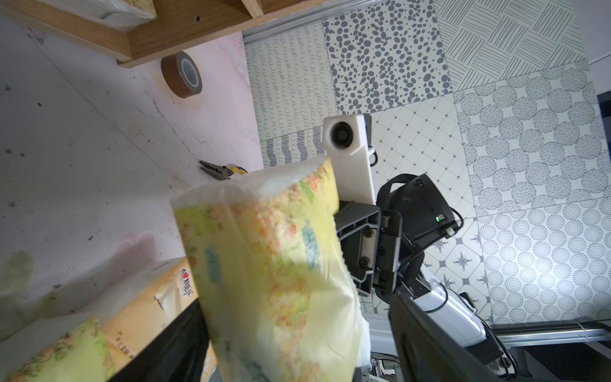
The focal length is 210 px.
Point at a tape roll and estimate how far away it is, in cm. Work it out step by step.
Position in the image: (182, 74)
Endpoints: (165, 80), (198, 70)
Apparent size = √((198 − 165)² + (80 − 70)²) = 34 px
Real size ≈ 5.5 cm
Distance = focal length × real size / apparent size = 210 × 5.5 / 34 = 34.0 cm
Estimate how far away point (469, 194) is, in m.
0.639
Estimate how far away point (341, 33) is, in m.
0.707
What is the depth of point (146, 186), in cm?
24.9
